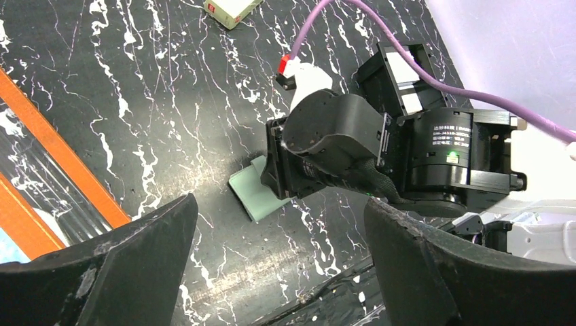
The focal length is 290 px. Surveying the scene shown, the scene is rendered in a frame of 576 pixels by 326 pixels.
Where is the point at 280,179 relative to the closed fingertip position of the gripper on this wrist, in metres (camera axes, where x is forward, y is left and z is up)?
(0.210, 0.000, 0.001)

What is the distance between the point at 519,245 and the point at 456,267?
0.474 metres

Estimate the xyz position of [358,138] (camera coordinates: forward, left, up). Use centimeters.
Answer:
(20.9, -5.4, 2.0)

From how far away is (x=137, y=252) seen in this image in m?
0.090

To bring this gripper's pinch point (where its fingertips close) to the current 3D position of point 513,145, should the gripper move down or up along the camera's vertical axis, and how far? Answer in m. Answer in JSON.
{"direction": "up", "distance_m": 0.033}

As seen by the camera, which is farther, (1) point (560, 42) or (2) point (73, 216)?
(1) point (560, 42)

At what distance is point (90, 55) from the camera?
403 millimetres

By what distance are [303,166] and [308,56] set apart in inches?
11.53

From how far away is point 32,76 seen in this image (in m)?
0.372

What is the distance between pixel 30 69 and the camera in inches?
14.71

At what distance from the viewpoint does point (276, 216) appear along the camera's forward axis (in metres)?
0.453

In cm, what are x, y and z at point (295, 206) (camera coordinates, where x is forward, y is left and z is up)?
(46.7, -2.0, -6.4)

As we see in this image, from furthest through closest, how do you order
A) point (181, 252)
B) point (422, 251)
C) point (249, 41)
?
point (249, 41) → point (181, 252) → point (422, 251)

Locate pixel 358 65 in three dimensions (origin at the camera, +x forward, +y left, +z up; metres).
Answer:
(0.583, -0.151, 0.200)

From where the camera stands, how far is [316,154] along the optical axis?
0.746 ft

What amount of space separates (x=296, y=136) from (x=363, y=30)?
0.483m

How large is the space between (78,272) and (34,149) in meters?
0.385

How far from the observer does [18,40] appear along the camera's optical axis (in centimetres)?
37.5

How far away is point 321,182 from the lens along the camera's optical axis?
330 mm

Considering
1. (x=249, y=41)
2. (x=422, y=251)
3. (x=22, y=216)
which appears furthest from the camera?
(x=249, y=41)

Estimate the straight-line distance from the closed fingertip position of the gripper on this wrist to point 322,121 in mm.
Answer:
92

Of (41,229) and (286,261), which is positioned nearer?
(41,229)

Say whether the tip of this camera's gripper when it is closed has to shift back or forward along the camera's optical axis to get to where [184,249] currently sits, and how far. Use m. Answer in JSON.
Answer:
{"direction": "back", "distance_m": 0.019}

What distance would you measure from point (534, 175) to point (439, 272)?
0.586 ft

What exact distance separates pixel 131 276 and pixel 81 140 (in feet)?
1.207

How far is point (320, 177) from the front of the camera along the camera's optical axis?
0.320 meters

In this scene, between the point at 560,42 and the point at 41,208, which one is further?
the point at 560,42
